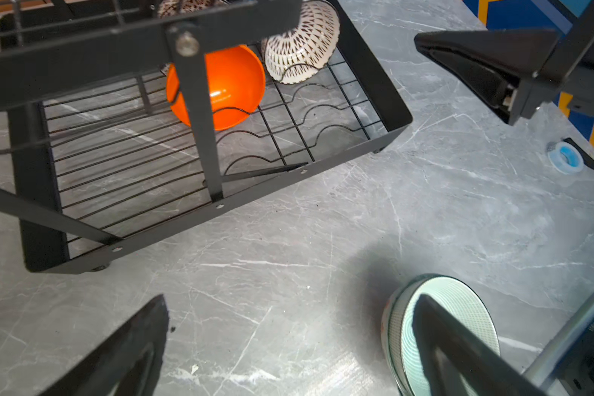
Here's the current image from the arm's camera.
For the fingertips to be even with the orange bowl at (234, 69), the arm must advance 262mm.
To center on the orange bowl at (234, 69), the arm must translate left.
The sideways correction needed to align the end effector with the pale mint green bowl at (450, 293) is 168mm right.
The distance from the camera to the pale mint green bowl at (450, 293) is 264mm.
